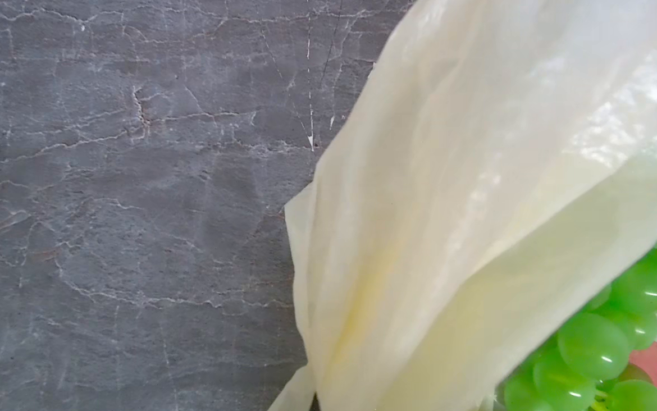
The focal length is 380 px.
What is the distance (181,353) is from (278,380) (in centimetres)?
3.7

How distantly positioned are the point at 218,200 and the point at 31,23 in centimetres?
10.6

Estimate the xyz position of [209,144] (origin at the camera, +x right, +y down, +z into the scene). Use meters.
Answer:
(-0.049, -0.024, 0.157)

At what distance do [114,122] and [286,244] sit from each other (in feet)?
0.274

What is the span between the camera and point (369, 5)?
17.8 centimetres

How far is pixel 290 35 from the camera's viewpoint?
171 mm

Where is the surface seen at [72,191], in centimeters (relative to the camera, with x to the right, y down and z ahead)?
(-9.8, -0.5, 14.9)

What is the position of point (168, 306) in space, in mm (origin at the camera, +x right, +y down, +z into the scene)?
(-60, 35, 144)

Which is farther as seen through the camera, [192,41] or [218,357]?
[192,41]

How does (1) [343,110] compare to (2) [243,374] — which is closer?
(2) [243,374]

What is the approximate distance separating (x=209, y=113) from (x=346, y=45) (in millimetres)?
68

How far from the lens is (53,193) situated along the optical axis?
5.82 inches

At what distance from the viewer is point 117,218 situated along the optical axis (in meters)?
0.148

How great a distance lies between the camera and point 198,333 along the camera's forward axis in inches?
5.62

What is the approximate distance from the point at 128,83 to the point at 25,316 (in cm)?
9.1

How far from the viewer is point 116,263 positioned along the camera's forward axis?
145 mm

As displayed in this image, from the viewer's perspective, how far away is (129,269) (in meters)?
0.145

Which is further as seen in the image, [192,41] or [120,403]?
[192,41]

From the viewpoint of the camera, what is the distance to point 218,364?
0.141 metres

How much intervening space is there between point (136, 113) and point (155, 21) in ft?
0.133

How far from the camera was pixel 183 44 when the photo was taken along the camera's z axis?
0.165 m
